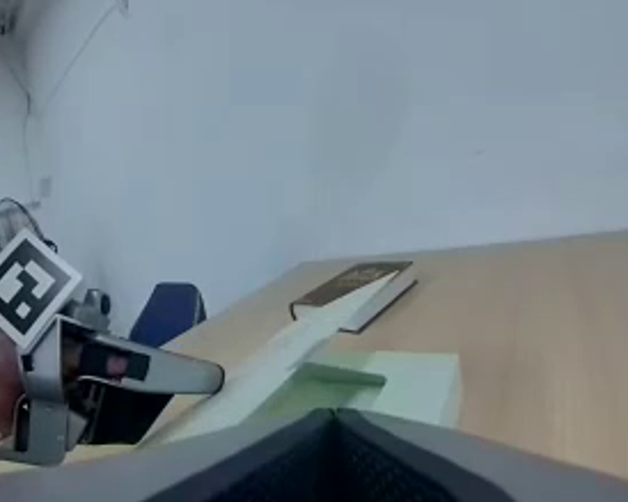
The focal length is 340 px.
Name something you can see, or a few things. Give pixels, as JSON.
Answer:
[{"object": "green folder", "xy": [374, 386]}]

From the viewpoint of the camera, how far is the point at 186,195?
141.4 cm

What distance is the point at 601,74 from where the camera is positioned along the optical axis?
55.2 cm

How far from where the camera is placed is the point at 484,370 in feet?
1.20

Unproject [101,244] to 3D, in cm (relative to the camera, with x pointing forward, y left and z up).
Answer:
(204.6, 135.2, 4.0)

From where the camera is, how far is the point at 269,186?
3.782ft

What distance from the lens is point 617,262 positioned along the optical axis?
484 mm

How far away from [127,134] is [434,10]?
1468 mm

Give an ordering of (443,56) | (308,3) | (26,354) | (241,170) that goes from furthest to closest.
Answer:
(241,170), (308,3), (443,56), (26,354)

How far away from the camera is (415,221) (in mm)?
906

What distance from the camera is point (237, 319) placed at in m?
0.78

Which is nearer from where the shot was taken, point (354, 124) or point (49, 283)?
point (49, 283)

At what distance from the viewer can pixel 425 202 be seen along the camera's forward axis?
0.88 m

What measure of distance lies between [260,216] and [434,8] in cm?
84.0

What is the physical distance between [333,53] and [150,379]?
938 millimetres

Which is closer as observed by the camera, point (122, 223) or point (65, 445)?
point (65, 445)

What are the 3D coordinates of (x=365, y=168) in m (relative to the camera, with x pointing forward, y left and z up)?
(0.942, -0.143, 0.231)

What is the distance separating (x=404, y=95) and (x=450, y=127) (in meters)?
0.15
